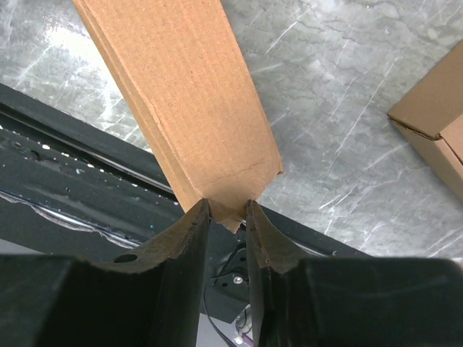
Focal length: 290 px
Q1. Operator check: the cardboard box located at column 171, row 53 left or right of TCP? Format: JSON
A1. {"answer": "left"}

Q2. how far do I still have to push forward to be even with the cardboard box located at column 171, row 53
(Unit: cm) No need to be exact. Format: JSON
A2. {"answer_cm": 4}

